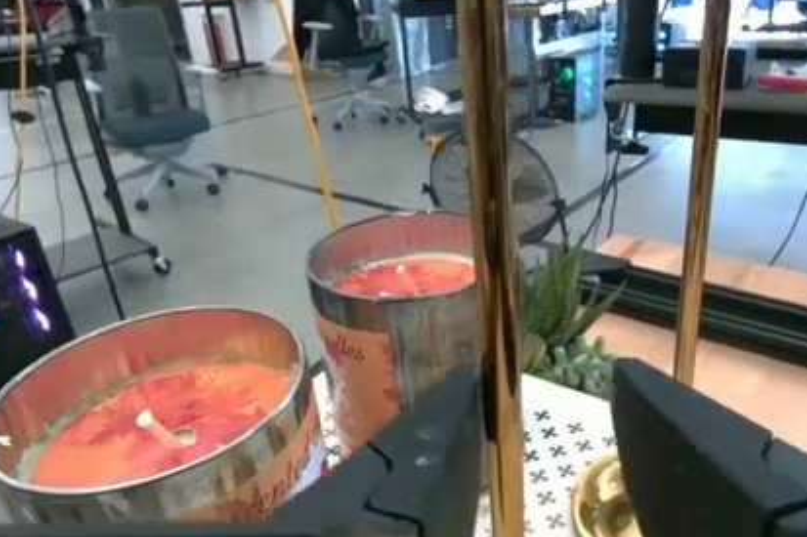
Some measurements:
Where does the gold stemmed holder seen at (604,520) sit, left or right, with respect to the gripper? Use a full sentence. To reach the gold stemmed holder seen at (604,520), the hand has to go right.
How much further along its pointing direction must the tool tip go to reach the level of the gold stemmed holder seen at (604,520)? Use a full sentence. Along the gripper's pointing direction, the gold stemmed holder seen at (604,520) lies ahead of the fingertips by 7.5 centimeters.
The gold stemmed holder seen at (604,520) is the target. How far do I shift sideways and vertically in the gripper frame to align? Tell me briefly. Go 3.1 centimeters right and 9.7 centimeters down.
